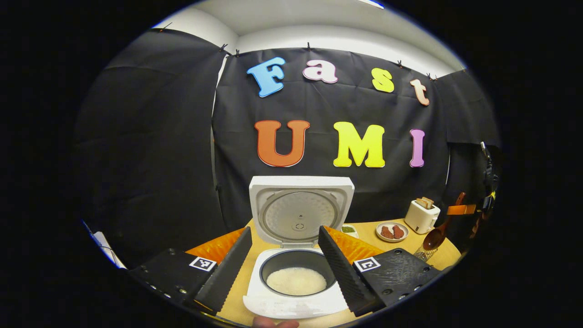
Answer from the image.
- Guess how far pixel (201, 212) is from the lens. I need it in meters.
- The depth is 0.704 m.
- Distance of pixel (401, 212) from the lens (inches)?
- Looks like 30.2 in.
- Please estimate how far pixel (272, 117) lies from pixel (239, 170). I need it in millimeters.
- ~404 mm
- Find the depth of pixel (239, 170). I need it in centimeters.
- Its depth is about 83.8 cm.
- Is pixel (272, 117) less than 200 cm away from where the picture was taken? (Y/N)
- Y
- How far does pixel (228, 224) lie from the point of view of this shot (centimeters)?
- Roughly 89.4 cm.
